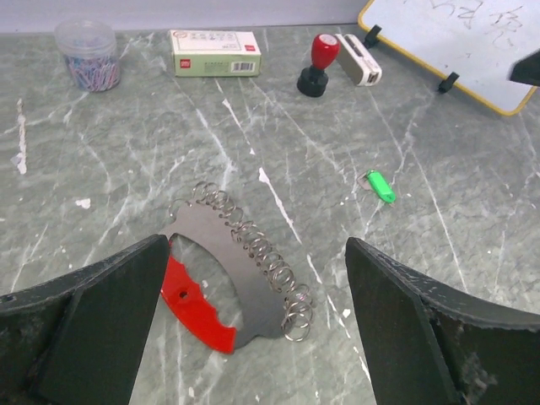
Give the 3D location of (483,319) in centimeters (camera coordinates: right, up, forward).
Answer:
(4.2, -2.3, 6.4)

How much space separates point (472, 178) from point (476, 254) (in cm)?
12.3

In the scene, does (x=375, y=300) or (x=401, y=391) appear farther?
(x=375, y=300)

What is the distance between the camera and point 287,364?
0.262 metres

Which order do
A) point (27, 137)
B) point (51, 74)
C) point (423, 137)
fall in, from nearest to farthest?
point (27, 137) < point (51, 74) < point (423, 137)

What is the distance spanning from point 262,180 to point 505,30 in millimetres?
489

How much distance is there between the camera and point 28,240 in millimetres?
273

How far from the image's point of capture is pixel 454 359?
6.9 centimetres

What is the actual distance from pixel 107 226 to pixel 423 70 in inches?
22.04

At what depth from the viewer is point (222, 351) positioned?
0.839 feet

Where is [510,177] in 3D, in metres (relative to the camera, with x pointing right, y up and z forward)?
(0.340, 0.038, 0.459)

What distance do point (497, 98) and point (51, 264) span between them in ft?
2.059

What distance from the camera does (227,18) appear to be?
1.760 ft

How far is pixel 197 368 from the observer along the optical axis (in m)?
0.247

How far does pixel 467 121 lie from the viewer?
0.515 m

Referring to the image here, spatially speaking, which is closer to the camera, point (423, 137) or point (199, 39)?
point (199, 39)

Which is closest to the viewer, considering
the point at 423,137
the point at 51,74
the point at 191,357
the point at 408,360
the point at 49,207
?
the point at 408,360

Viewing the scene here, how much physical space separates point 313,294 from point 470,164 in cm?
31.8

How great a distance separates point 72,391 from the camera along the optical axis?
0.259ft

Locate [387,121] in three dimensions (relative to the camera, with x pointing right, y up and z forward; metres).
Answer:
(0.169, 0.118, 0.469)

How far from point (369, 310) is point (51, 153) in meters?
0.335

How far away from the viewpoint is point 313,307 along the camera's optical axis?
29.3 cm

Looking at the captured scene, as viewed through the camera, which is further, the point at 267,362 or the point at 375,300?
the point at 267,362
